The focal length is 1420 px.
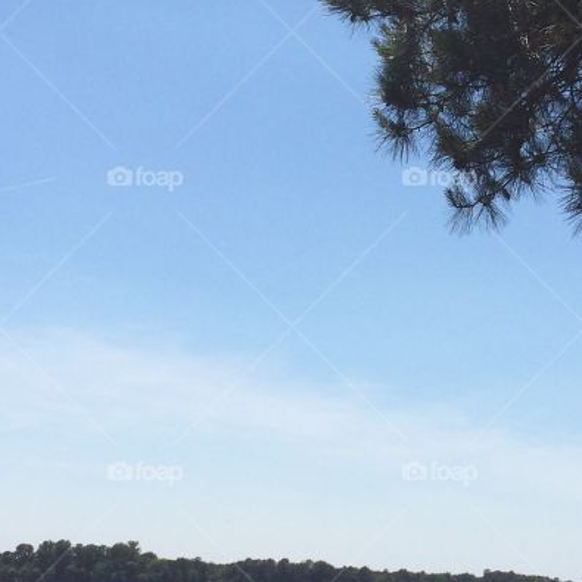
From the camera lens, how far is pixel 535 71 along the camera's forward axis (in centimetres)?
1077

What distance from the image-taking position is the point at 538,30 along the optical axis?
34.7 feet

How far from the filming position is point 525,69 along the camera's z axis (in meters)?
10.8

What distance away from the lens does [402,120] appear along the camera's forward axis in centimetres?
1131

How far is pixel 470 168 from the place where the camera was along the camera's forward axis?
11184 mm

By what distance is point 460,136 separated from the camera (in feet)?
36.4

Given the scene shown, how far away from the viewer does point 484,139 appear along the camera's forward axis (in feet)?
36.2
